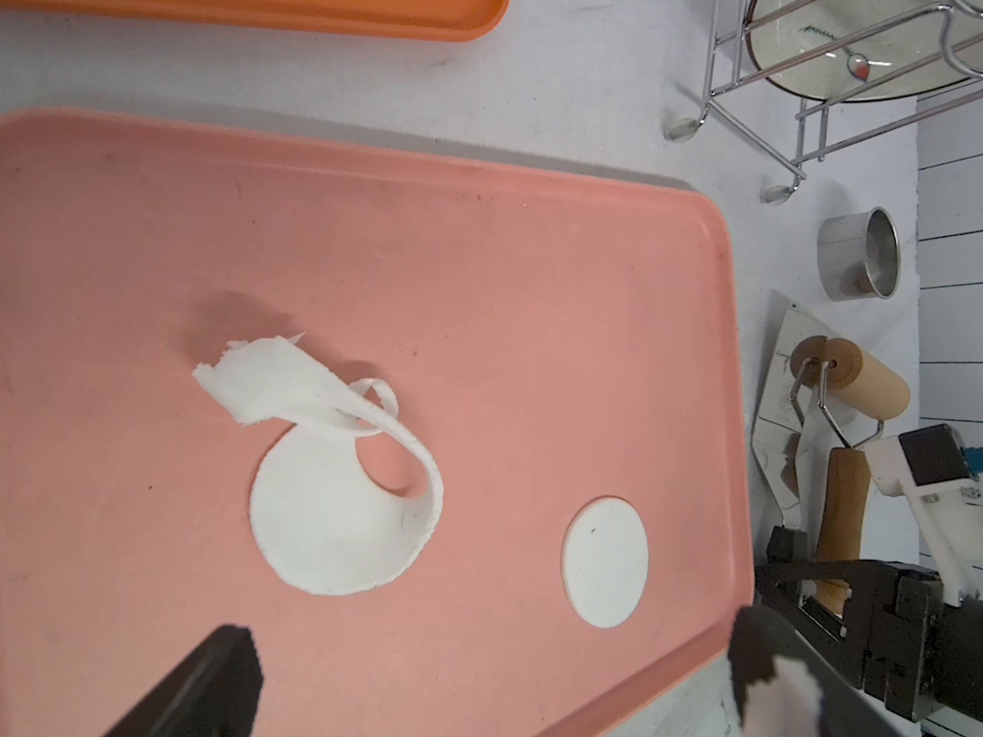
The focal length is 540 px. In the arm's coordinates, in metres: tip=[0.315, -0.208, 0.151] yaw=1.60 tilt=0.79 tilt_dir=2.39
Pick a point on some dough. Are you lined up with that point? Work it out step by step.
Dough: at (332, 511)
Going straight down, the gripper lands at: (258, 497)
Error right in the picture ≈ 0.028 m
Error up in the picture ≈ -0.009 m
Picture right, in the arm's axes = (cos(yaw), sin(yaw)) = (cos(1.60), sin(1.60)) = (-0.029, 1.000)
Picture up, in the arm's axes = (-sin(yaw), cos(yaw)) = (-1.000, -0.029)
Move = error right * picture right + error up * picture up = 0.028 * (-0.029, 1.000) + (-0.009) * (-1.000, -0.029) = (0.008, 0.028) m
New position = tip + move = (0.315, -0.208) + (0.008, 0.028) = (0.323, -0.180) m
Distance to move = sqrt(0.008^2 + 0.028^2) = 0.029 m
Lined up (within 0.02 m)? 0.029 >= 0.02, so no
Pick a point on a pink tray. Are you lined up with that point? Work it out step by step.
Pink tray: at (505, 252)
Going straight down, the gripper lands at: (258, 497)
Error right in the picture ≈ 0.118 m
Error up in the picture ≈ 0.099 m
Picture right, in the arm's axes = (cos(yaw), sin(yaw)) = (cos(1.60), sin(1.60)) = (-0.029, 1.000)
Picture up, in the arm's axes = (-sin(yaw), cos(yaw)) = (-1.000, -0.029)
Move = error right * picture right + error up * picture up = 0.118 * (-0.029, 1.000) + 0.099 * (-1.000, -0.029) = (-0.102, 0.115) m
New position = tip + move = (0.315, -0.208) + (-0.102, 0.115) = (0.213, -0.093) m
Distance to move = sqrt((-0.102)^2 + 0.115^2) = 0.154 m
Lined up (within 0.02 m)? 0.154 >= 0.02, so no
